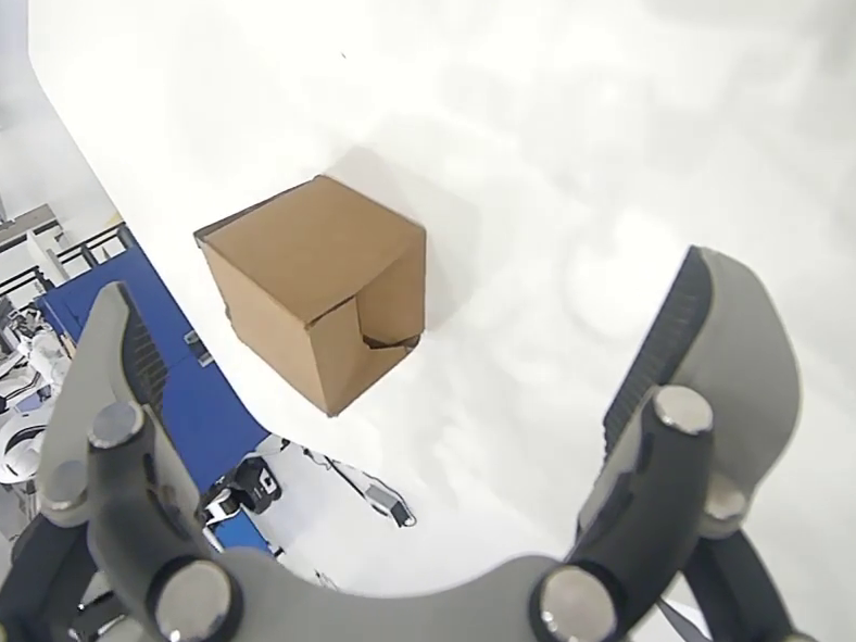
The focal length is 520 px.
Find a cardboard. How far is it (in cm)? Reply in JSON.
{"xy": [316, 271], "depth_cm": 24.1}
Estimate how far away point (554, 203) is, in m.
0.201
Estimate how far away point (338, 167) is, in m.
0.288
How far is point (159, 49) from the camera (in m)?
0.371
